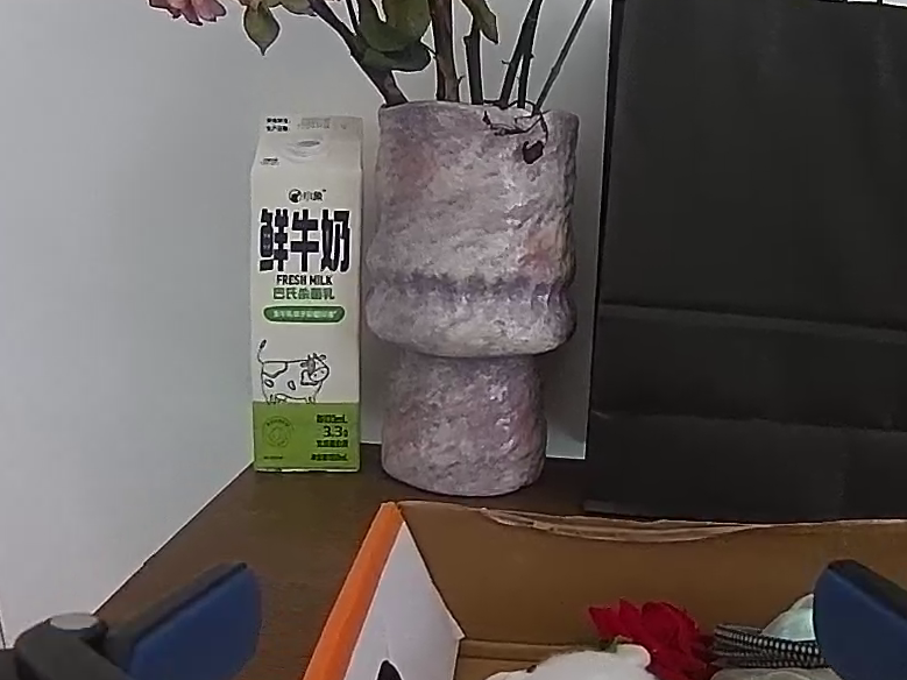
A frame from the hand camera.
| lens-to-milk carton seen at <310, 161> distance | 53.9 cm. |
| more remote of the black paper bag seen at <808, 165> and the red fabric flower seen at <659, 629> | The black paper bag. |
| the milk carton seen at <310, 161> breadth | 7.1 cm. |
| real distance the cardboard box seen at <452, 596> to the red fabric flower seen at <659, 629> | 9.5 cm. |
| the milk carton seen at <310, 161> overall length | 23.6 cm. |
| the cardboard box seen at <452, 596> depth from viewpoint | 36.3 cm. |
